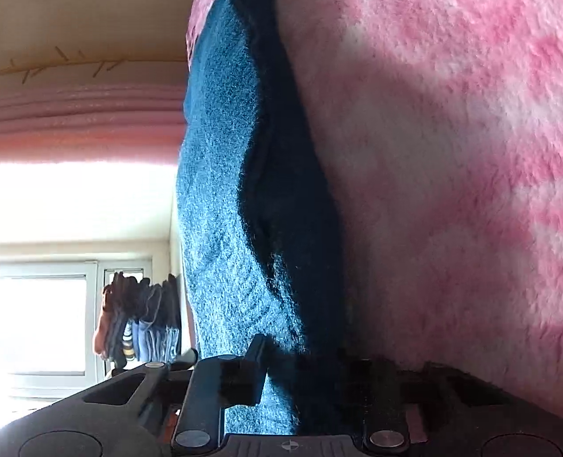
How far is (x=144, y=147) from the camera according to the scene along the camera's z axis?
1.23m

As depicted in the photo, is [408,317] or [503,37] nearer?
[503,37]

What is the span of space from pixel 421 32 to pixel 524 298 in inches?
4.47

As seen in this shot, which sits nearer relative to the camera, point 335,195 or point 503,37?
point 503,37

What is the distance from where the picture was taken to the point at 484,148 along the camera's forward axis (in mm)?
94

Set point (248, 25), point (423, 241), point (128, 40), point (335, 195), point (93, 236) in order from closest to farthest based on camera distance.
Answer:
point (423, 241) < point (335, 195) < point (248, 25) < point (128, 40) < point (93, 236)

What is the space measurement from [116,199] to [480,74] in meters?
1.70

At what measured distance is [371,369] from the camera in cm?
8.8

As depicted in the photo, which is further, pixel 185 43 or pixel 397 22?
pixel 185 43

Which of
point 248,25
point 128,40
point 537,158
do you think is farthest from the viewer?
point 128,40

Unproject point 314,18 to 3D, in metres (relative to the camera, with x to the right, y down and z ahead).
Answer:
(0.022, -0.150, 0.200)

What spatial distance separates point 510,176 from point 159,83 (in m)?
1.65

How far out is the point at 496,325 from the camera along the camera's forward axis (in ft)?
0.28

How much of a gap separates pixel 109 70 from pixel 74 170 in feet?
1.94

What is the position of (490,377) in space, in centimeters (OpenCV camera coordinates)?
(6.8, 4.7, 8.4)

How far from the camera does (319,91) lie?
19.3 cm

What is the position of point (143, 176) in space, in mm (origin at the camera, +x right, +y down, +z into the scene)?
(-628, -249, 1405)

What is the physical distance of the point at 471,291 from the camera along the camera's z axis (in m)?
0.10

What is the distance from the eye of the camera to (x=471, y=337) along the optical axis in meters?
0.09

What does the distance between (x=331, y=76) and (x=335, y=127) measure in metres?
0.04

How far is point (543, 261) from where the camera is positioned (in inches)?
2.85

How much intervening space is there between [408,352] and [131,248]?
2073 millimetres

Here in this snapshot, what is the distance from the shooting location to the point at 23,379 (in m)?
1.49
